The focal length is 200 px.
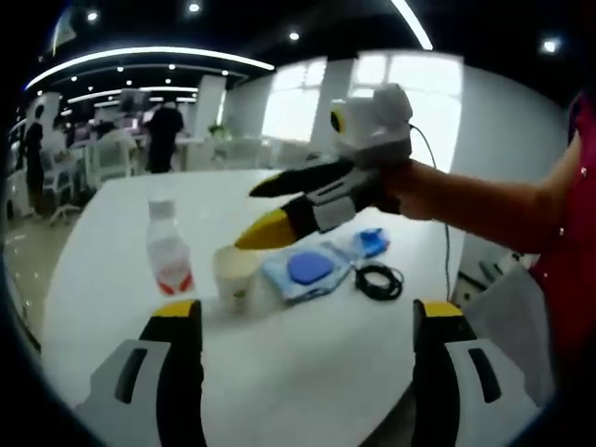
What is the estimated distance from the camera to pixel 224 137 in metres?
2.997

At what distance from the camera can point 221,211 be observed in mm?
566

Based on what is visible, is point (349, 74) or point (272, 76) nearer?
point (349, 74)

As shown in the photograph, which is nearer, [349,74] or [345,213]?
[345,213]

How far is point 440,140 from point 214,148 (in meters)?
3.228

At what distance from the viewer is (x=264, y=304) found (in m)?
0.289

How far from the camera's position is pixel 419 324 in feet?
0.252

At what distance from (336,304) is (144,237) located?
0.450 meters

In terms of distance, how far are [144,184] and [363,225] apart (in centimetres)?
93.0

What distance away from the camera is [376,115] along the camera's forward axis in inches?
5.61

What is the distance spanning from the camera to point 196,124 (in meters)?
4.426

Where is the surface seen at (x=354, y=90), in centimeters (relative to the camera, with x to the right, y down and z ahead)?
(77.5, -204.1, 262.0)

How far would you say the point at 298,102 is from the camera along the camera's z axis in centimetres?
351.7

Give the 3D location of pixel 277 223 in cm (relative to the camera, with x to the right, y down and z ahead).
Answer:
(-2.2, 0.3, 14.9)

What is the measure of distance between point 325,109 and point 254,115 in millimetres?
2483

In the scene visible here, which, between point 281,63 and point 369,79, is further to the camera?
point 281,63

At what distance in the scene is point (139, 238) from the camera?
339mm

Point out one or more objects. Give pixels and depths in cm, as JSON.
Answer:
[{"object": "paper cup", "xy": [237, 276], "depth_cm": 23.5}]
